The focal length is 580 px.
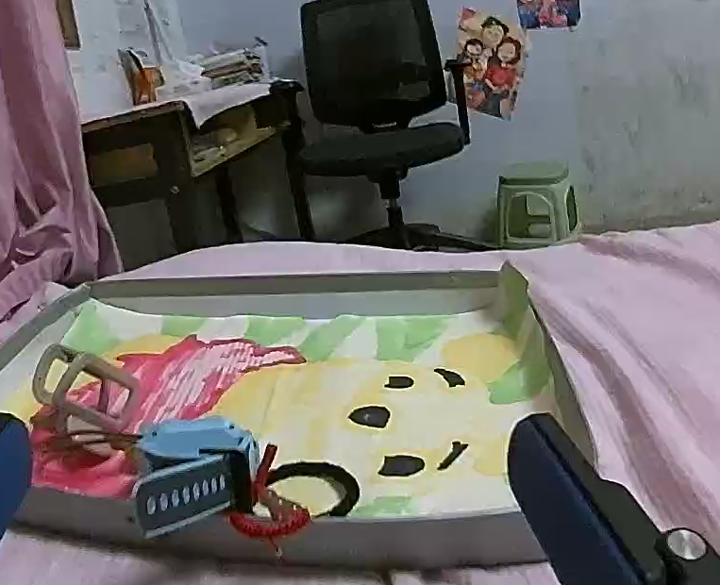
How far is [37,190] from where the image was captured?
0.955 meters

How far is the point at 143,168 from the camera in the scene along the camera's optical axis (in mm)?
1054

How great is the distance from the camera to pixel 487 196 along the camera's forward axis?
2.187 m

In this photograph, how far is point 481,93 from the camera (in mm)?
2052

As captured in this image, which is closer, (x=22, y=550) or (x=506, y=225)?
(x=22, y=550)

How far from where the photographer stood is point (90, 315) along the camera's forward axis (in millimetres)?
442

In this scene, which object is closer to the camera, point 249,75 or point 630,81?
point 249,75

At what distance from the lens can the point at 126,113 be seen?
0.996 meters

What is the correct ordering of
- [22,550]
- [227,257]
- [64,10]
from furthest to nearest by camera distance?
[64,10]
[227,257]
[22,550]

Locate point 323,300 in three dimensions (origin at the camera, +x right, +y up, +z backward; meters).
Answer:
(-0.028, -0.006, -0.447)

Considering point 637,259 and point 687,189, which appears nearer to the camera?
point 637,259

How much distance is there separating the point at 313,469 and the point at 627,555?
223mm

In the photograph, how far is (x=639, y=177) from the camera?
2.105 metres

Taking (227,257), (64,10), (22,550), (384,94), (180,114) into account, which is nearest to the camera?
(22,550)

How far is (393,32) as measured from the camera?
1.823 meters

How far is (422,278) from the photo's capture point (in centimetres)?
43.9

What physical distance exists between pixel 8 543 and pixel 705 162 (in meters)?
2.512

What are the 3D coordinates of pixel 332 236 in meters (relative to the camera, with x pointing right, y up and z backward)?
(-0.107, 0.220, -2.280)

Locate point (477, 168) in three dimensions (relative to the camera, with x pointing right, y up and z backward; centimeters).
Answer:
(45.5, 46.3, -215.3)

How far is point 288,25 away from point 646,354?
199.8 cm

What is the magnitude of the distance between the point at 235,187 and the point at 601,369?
205.9 centimetres

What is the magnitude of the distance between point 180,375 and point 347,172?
1.319 meters

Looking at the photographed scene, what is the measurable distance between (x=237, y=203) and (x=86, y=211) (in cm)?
125.8
